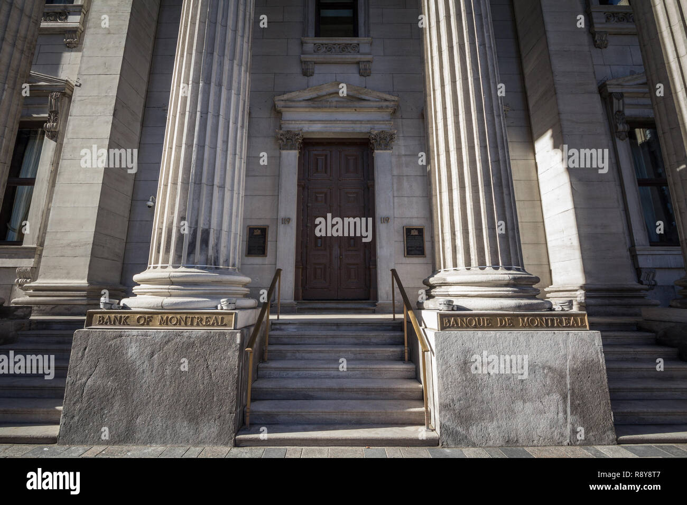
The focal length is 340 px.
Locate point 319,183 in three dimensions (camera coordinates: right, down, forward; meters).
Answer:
(-0.71, -2.07, 10.10)

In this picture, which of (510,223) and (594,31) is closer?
(510,223)

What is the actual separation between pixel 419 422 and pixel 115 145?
389 inches

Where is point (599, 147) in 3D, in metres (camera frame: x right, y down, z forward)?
(6.68, -2.74, 8.79)

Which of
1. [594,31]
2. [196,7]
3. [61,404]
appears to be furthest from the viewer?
[594,31]

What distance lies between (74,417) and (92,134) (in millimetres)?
7616

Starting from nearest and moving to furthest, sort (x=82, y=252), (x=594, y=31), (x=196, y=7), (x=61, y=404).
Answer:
(x=61, y=404) < (x=196, y=7) < (x=82, y=252) < (x=594, y=31)

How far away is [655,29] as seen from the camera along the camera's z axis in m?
6.51

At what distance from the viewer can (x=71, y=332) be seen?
6727 mm

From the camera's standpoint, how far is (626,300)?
26.1ft

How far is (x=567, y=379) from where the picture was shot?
441 cm

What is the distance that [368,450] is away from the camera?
405 cm

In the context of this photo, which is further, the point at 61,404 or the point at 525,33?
the point at 525,33

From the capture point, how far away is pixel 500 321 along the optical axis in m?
4.56

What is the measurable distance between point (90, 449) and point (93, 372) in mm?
900

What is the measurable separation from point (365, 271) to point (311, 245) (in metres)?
1.76

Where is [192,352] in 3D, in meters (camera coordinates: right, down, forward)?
(-1.97, 1.31, 4.40)

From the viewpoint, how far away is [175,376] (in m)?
4.36

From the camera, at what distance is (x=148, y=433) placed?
4227 mm

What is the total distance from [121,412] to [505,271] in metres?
5.48

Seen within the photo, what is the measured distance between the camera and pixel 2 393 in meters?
5.14

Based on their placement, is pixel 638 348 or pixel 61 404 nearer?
pixel 61 404

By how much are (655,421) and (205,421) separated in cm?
618
